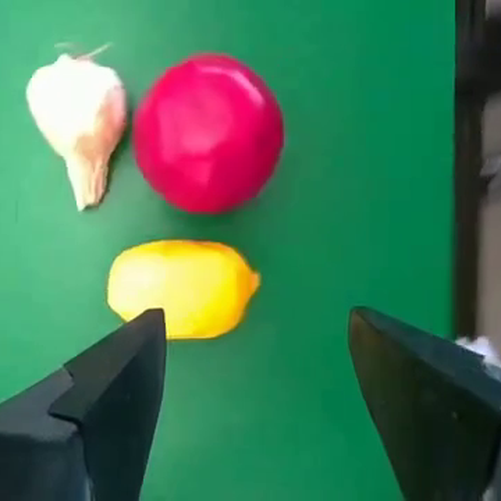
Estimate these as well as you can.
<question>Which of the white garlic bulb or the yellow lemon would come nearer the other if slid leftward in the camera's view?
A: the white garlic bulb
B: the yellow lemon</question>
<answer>B: the yellow lemon</answer>
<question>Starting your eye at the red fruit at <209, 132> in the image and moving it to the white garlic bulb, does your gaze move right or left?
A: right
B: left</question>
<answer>B: left</answer>
